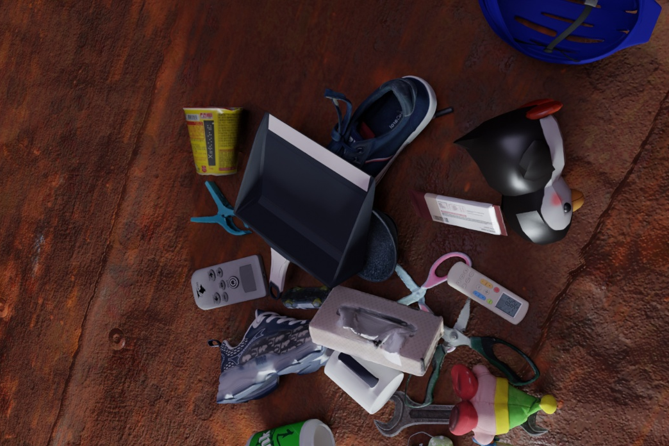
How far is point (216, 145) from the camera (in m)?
0.95
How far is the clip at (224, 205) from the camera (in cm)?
103.1
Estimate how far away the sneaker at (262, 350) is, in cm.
96.9
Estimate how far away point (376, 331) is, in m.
0.82
